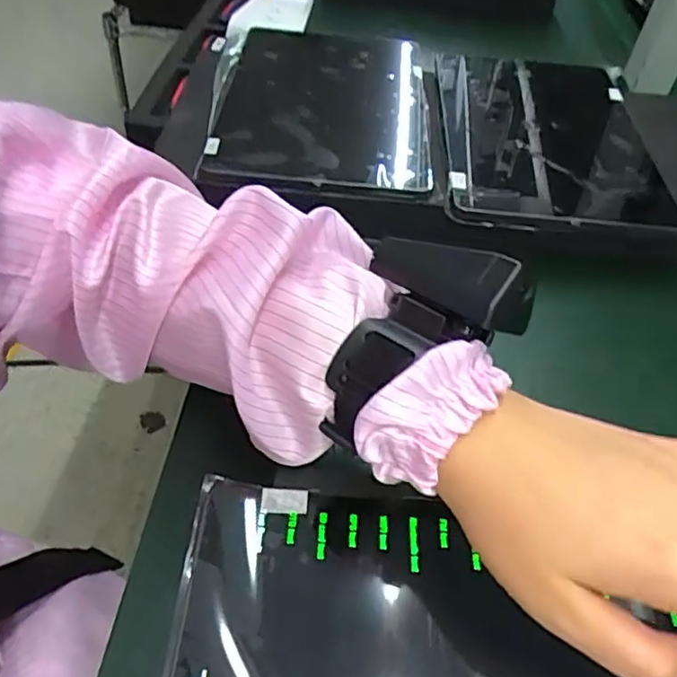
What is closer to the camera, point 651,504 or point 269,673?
point 651,504

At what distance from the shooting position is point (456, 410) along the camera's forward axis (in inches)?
9.15

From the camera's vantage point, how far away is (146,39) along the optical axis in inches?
39.54

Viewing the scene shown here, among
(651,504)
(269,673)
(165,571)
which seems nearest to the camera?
(651,504)

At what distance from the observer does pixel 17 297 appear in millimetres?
263

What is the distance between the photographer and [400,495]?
288 mm

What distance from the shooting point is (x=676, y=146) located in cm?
63.3

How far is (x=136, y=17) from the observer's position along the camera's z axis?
1036 millimetres

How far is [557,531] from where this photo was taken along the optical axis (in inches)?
8.29

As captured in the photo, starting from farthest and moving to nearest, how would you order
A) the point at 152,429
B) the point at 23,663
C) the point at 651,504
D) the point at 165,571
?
the point at 152,429 > the point at 23,663 > the point at 165,571 > the point at 651,504

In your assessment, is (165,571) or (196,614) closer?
(196,614)

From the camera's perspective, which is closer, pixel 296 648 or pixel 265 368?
pixel 296 648

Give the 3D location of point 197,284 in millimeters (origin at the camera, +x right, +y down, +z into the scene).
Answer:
(-60, -23, 269)

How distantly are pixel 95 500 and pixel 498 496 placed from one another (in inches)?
41.13

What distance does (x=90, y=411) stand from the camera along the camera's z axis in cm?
117.9

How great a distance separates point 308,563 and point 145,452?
968 millimetres

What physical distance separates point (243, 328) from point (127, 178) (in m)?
0.10

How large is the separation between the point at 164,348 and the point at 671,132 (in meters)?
0.58

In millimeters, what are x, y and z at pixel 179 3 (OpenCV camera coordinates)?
(-247, -520, 971)

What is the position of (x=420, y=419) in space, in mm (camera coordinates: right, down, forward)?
(30, 30, 233)

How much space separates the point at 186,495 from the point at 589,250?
13.29 inches

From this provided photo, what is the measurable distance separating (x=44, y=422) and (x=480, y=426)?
3.597 feet

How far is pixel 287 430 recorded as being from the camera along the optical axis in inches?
10.71
